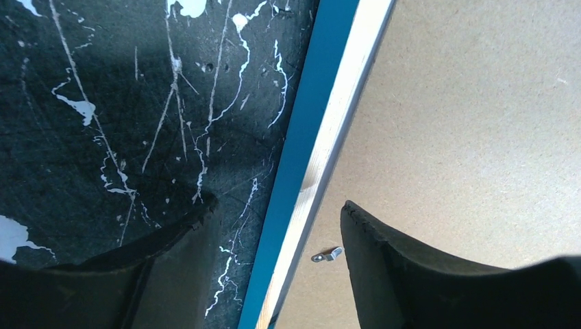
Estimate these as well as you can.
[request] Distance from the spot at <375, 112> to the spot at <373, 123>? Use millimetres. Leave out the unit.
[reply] 7
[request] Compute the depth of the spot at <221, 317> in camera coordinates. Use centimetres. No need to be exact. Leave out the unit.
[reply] 23
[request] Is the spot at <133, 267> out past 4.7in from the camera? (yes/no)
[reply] no
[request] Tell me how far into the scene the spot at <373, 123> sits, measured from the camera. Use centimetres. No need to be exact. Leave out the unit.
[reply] 15
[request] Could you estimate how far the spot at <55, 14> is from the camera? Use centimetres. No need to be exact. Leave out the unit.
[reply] 7
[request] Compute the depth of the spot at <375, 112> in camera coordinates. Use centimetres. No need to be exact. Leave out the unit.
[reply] 15
